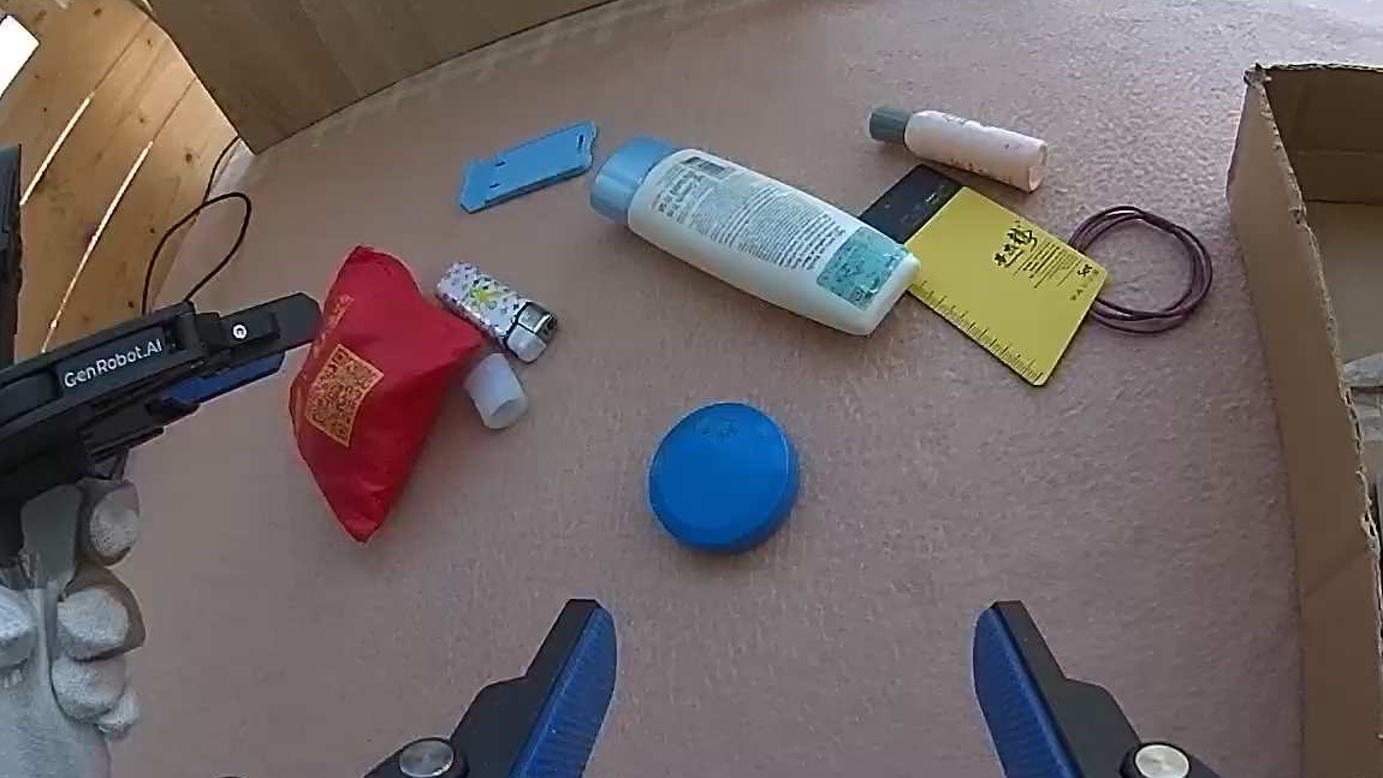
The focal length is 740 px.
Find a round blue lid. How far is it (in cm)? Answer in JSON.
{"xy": [724, 476], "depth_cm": 23.6}
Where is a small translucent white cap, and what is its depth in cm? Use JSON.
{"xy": [497, 395], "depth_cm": 28.4}
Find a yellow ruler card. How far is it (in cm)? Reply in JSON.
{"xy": [998, 275], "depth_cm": 24.8}
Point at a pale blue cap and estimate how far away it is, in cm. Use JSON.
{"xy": [637, 155], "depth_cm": 29.3}
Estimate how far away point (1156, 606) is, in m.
0.192
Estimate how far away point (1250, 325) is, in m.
0.215
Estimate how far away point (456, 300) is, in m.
0.318
